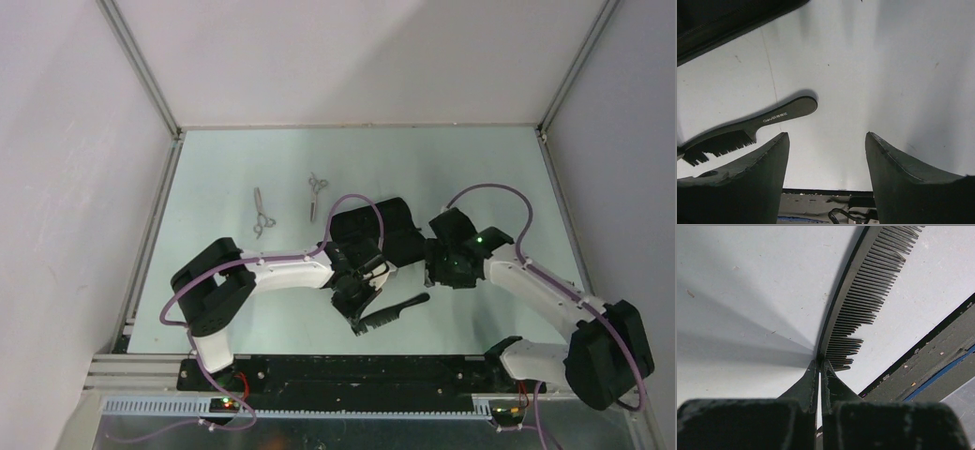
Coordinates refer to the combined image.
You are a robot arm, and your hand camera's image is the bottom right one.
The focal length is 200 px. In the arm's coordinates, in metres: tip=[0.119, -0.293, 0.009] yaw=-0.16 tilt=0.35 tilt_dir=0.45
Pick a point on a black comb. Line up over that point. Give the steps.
Black comb: at (868, 282)
Where the gripper would land: (820, 362)
Gap right in the image ≈ 0.031 m
Gap up in the image ≈ 0.059 m
Image right, in the arm's axes = (cos(yaw), sin(yaw)) = (cos(-0.16), sin(-0.16)) = (0.987, -0.159)
Image up, in the arm's axes = (-sin(yaw), cos(yaw)) = (0.159, 0.987)
Move = gap right * image right + gap up * image up = 0.031 * (0.987, -0.159) + 0.059 * (0.159, 0.987) = (0.040, 0.053) m
New position = tip + move = (0.119, -0.293) + (0.040, 0.053) = (0.159, -0.240) m
Length of the move = sqrt(0.040^2 + 0.053^2) = 0.066 m
Lined up before the move (within 0.02 m)? 0.066 >= 0.02, so no
